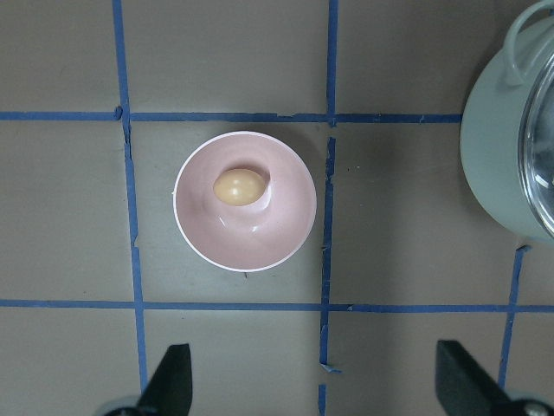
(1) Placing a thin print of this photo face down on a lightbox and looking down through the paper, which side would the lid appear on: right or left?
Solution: left
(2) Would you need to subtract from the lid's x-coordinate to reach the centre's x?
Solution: yes
